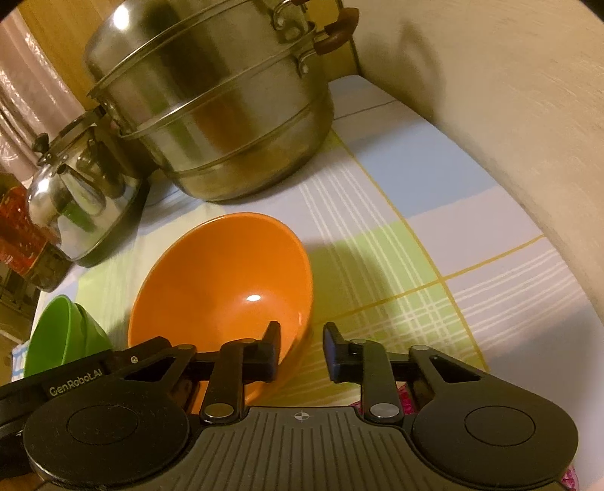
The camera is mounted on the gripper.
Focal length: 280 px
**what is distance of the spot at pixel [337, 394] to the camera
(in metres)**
Somewhere near 0.192 m.

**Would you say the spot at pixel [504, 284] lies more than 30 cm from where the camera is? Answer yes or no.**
no

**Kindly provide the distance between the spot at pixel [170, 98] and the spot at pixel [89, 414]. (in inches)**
Around 11.0 in, point to point.

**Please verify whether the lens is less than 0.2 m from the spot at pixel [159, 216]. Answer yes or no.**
no

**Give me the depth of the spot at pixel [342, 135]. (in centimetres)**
Roughly 35.9 cm.

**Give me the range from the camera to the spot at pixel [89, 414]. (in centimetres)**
Around 4.4 cm.

